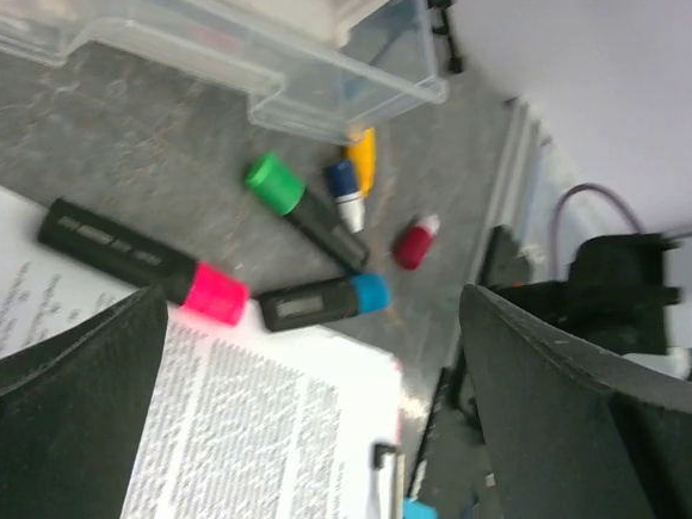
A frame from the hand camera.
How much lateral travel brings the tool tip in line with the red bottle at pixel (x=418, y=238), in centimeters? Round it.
right 8 cm
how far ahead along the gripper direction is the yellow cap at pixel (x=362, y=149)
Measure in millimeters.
about 208 mm
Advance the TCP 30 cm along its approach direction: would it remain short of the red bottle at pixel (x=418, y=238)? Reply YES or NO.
NO
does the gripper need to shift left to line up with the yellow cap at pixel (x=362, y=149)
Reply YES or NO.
NO
